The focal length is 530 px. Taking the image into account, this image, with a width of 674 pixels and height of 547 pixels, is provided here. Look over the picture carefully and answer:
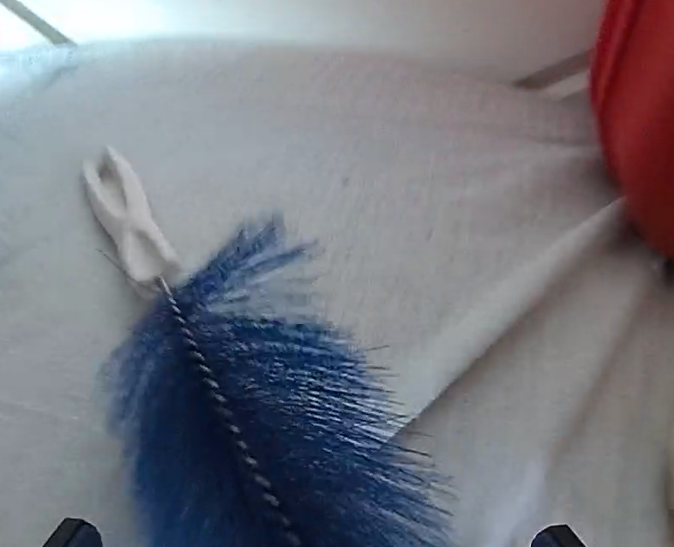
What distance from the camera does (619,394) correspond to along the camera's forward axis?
156mm

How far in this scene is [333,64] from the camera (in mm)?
274

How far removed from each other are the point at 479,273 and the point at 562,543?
0.108 m

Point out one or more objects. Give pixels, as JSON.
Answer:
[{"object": "white loop handle", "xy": [147, 249]}]

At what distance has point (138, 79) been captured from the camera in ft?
0.869

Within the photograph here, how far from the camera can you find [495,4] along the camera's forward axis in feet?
0.809

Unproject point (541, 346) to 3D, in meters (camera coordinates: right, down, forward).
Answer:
(0.068, 0.022, 0.165)

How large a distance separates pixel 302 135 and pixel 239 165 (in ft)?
0.109

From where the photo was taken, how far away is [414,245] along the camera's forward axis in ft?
0.625

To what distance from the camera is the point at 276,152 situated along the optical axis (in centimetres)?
22.2

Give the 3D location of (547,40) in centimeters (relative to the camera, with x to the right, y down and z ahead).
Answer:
(11.4, -13.1, 25.4)

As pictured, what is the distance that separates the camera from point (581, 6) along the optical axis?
0.232m

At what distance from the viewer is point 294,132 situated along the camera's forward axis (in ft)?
0.762
